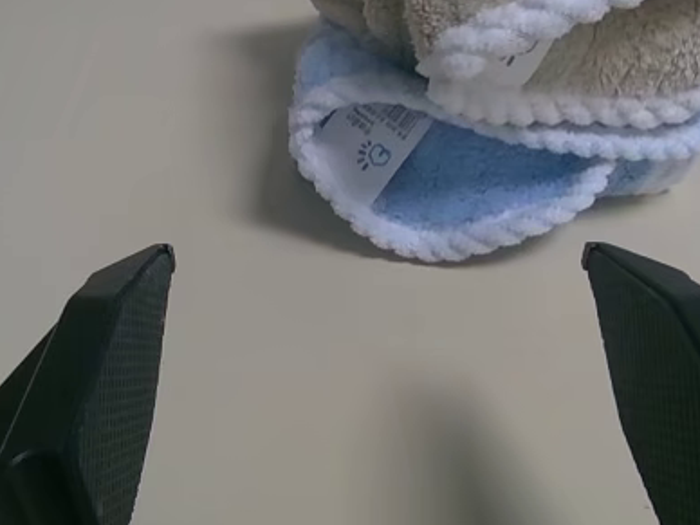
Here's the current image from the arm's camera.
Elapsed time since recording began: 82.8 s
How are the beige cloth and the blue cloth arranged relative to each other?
The beige cloth is on top of the blue cloth.
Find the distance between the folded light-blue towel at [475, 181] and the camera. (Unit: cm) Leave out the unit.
20
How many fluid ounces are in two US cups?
16 fluid ounces
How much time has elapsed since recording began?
82.8 seconds
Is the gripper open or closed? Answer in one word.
Open
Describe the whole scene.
Folded fluffy cloths, one beige and one light blue, are stacked on a plain pale surface near the top of the view. Both have thick white stitched edging, and white tags are visible on them. Two dark gripper fingers reach in from the left and right sides.
